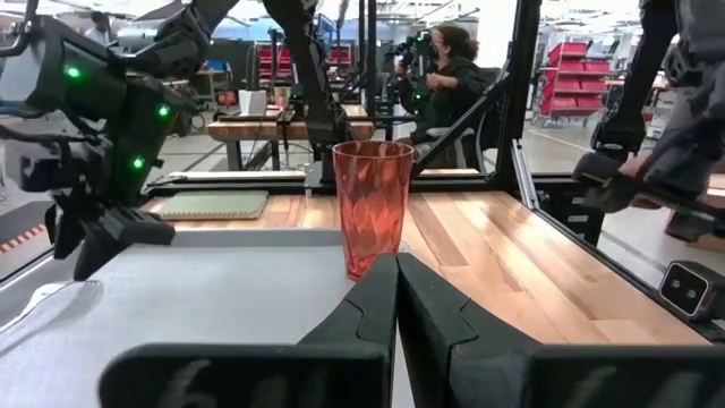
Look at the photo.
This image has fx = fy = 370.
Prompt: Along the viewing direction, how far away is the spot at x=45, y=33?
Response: Depth: 28.8cm.

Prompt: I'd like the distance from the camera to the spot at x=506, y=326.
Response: Approximately 6.4cm.

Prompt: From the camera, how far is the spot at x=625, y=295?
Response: Close to 41.9cm.

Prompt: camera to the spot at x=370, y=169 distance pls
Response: It's roughly 38.3cm from the lens.

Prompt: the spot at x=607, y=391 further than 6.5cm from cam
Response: No

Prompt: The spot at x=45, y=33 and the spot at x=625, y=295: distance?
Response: Estimated: 61.8cm.

